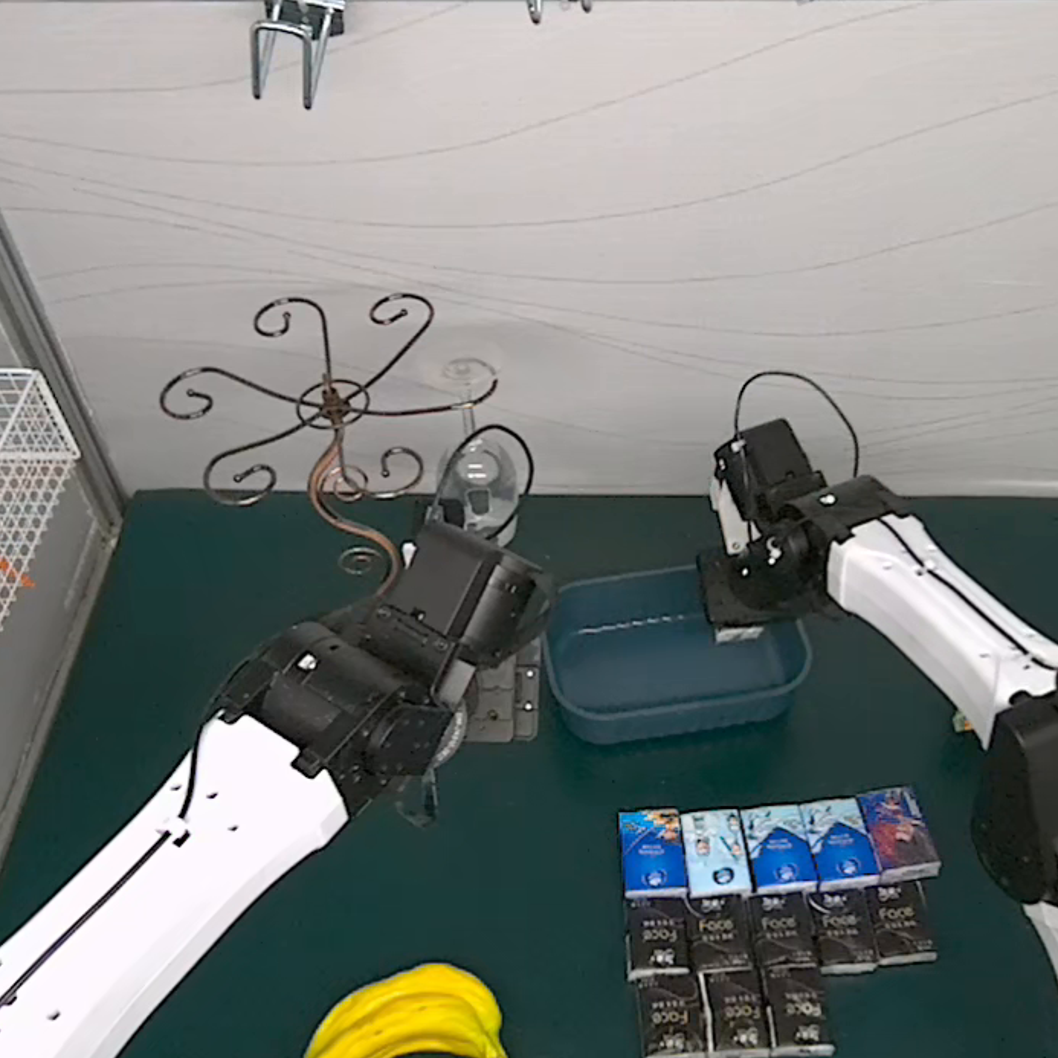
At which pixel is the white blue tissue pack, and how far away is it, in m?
(721, 863), 0.932 m
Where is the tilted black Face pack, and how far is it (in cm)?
(738, 1002), 86.3 cm
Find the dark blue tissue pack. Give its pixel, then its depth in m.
(651, 840), 0.944 m
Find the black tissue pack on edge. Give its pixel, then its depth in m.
(670, 1009), 0.856 m
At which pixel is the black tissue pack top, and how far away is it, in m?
(904, 927), 0.905 m
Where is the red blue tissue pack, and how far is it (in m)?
(895, 816), 0.959 m
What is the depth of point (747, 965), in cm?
88.5
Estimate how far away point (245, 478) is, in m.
0.801
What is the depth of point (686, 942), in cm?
89.6
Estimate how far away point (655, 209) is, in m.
1.008
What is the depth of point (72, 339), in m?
1.092
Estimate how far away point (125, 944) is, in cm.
43.6
